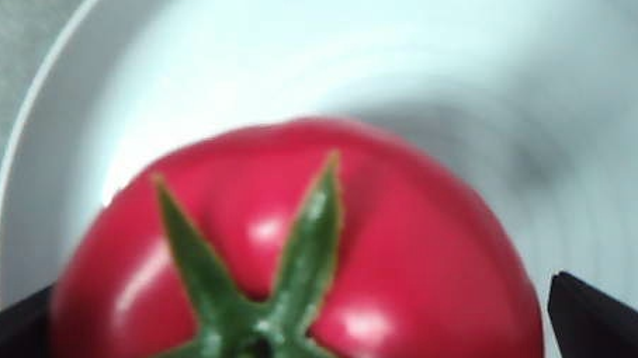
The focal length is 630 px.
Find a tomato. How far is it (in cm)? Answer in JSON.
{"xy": [425, 306], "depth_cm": 8.3}
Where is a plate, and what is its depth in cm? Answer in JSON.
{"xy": [496, 3], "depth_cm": 14.8}
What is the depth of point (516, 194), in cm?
14.7
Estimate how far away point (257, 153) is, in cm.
9.0
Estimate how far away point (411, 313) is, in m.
0.082
